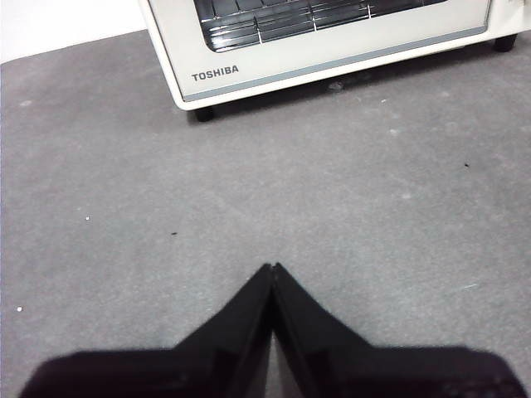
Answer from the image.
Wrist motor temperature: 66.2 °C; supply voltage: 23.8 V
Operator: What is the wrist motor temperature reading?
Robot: 66.2 °C
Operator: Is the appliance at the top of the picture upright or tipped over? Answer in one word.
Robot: Upright
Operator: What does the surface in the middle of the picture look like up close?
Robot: It is finely speckled with a few small dark and light marks.
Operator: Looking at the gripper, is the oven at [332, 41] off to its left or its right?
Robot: right
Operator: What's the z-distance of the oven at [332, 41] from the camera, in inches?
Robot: roughly 13.6 inches
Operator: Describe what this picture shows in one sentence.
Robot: A white Toshiba appliance that looks like a toaster oven stands on a grey surface, with a black gripper at the bottom edge of the view.
